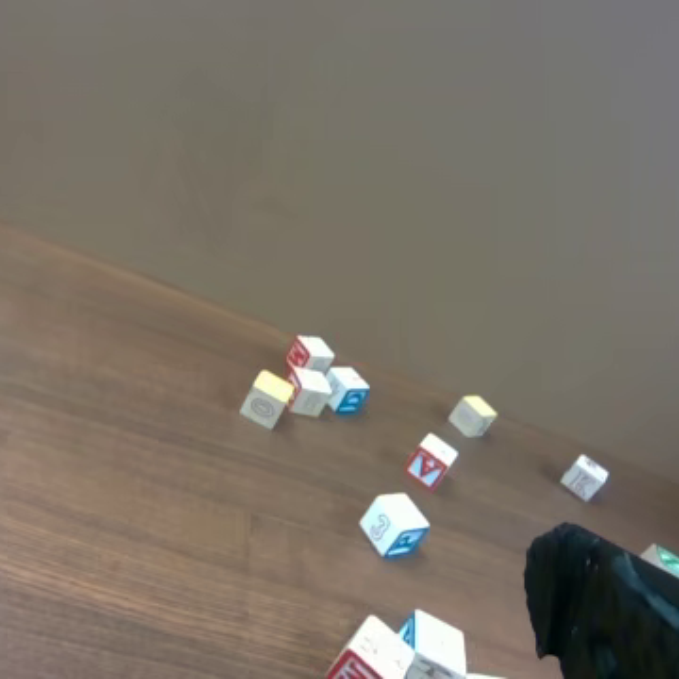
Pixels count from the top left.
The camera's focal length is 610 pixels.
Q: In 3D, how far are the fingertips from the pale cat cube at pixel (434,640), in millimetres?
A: Looks like 294 mm.
